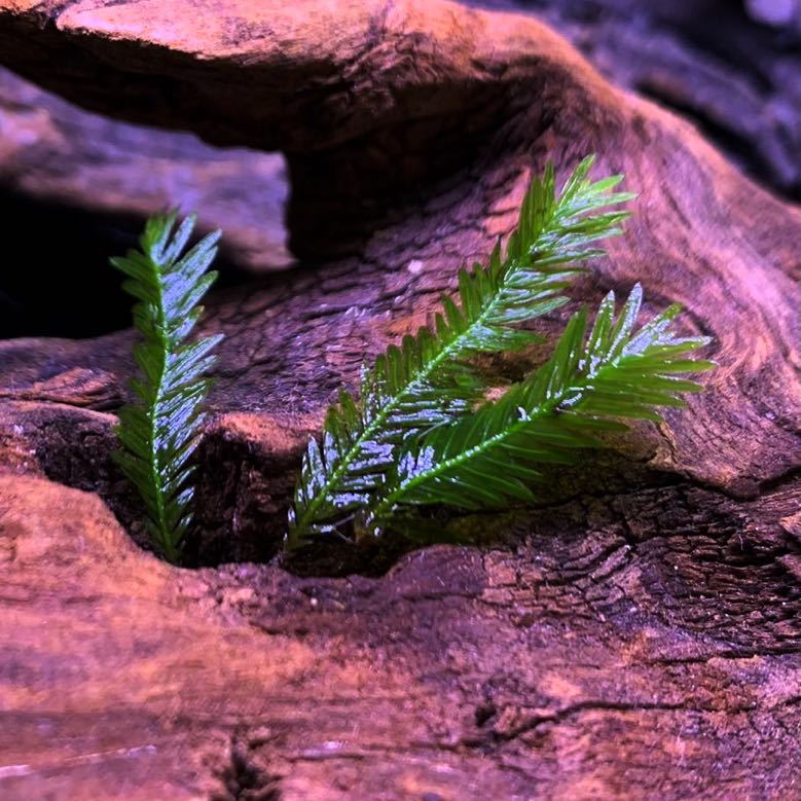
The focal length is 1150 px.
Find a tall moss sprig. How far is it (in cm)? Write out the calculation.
Location: (447, 351)
Endpoints: (287, 545), (611, 178)
Apparent size = sqrt((611 - 287)**2 + (545 - 178)**2) = 490 px
Physical size ~ 3.0 cm
Distance = focal length * physical size / apparent size = 1150 * 3.0 / 490 = 7.0 cm
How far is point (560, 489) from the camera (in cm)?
7.1
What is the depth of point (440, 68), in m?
0.08
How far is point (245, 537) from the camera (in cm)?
7.0
